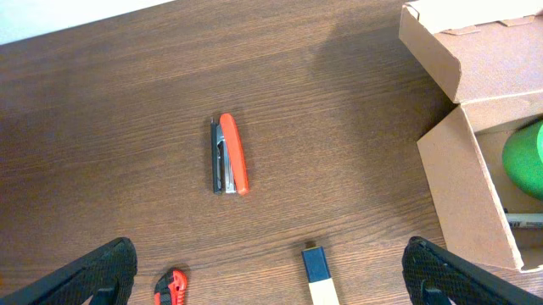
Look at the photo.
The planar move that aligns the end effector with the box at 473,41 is 20.6 cm to the right and 5.3 cm up.
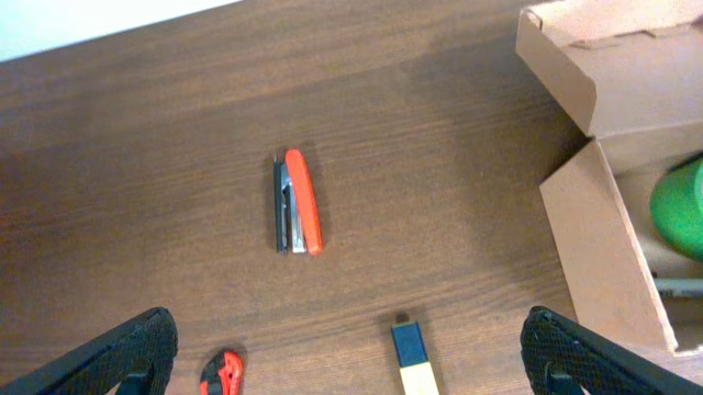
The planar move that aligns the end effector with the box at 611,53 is 20.9 cm to the right and 5.2 cm up.
